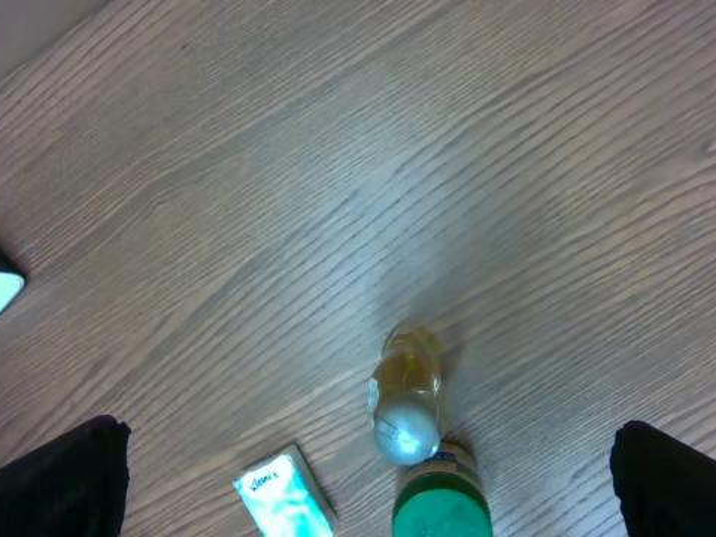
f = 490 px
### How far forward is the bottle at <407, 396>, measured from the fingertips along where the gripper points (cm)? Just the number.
11.5

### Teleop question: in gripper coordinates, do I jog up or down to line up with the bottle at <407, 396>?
down

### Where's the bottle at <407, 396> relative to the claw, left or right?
right

